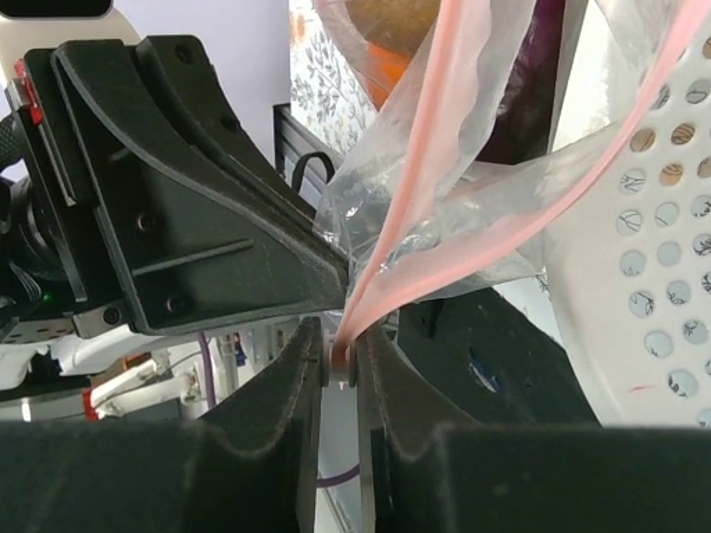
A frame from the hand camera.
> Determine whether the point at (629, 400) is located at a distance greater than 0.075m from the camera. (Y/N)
Y.
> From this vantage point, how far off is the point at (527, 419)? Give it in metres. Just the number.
0.330
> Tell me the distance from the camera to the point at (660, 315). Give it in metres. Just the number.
0.157
